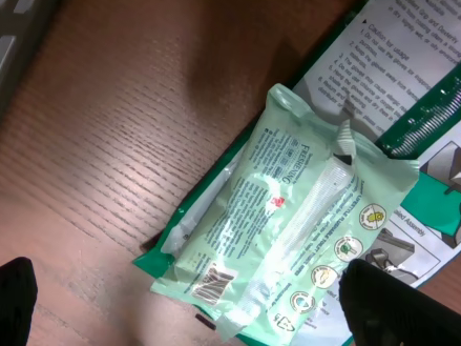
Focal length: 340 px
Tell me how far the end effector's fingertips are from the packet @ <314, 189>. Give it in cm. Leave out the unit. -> 9.0
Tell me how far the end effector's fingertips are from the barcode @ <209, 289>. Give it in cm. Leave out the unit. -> 9.4
